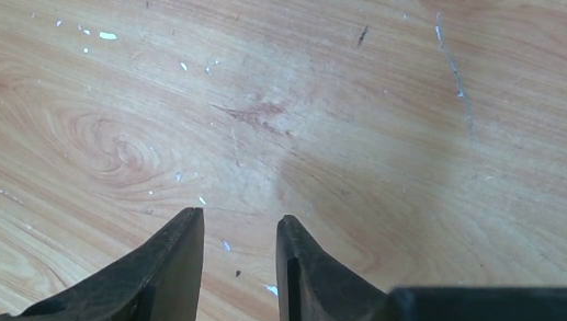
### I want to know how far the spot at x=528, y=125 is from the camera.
It's 15.0 centimeters away.

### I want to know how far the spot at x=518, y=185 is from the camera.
It's 15.4 centimeters away.

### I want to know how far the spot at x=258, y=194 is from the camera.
It's 18.4 centimeters away.

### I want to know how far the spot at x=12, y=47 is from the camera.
It's 21.0 centimeters away.

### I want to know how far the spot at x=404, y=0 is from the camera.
It's 15.5 centimeters away.

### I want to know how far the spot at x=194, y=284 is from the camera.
It's 13.4 centimeters away.

